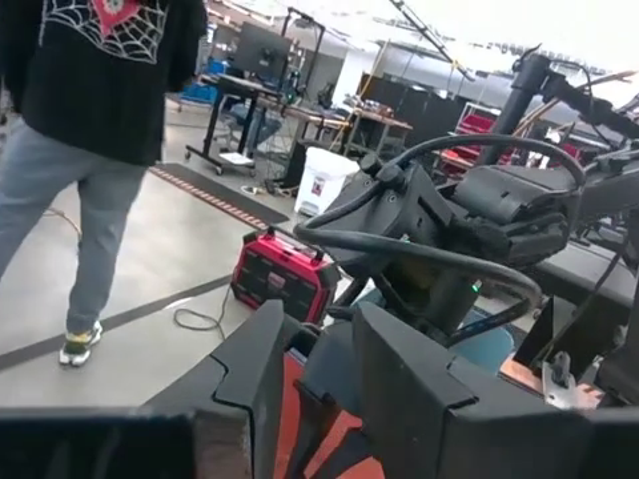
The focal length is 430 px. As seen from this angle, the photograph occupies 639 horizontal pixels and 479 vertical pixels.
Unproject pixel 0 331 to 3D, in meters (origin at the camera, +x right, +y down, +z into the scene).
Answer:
(-1.209, 0.351, 1.516)

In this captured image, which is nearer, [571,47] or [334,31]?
[571,47]

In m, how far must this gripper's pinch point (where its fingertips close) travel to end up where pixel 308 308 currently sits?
2.034

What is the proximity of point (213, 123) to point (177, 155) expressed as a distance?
0.532 metres

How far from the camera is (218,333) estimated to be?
1991mm

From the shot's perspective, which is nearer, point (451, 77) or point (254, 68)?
point (254, 68)

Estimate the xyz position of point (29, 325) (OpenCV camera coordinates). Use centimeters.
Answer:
(-114.9, 34.1, 159.9)

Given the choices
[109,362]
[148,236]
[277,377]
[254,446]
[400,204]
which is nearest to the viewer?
[254,446]

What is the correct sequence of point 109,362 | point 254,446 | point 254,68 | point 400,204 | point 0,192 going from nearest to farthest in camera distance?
point 254,446 → point 400,204 → point 0,192 → point 109,362 → point 254,68

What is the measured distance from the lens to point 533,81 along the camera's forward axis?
0.997m

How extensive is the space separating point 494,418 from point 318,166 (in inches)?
154.49

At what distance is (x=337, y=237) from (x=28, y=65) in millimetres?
1159

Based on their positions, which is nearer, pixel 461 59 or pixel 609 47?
pixel 609 47

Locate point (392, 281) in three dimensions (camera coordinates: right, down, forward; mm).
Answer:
(46, 27, 286)

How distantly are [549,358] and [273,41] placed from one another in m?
4.060

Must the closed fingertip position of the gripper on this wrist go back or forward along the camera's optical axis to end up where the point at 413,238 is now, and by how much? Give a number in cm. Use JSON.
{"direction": "forward", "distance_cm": 16.0}

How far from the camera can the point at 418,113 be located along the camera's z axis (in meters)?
5.535

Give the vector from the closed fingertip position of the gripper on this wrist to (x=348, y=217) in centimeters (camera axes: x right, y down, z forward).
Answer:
(1.7, -3.4, 16.5)

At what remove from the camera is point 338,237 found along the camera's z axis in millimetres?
248

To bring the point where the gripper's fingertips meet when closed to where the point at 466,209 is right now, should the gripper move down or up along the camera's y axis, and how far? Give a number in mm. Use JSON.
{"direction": "up", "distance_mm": 42}

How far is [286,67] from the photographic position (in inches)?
169.57

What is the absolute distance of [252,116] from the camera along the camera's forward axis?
478.5 cm

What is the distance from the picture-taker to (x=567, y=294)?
0.966 meters

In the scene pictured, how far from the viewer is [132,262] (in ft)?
7.562

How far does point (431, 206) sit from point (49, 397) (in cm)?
153.3

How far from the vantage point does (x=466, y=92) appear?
5387mm

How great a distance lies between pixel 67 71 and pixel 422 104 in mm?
5036
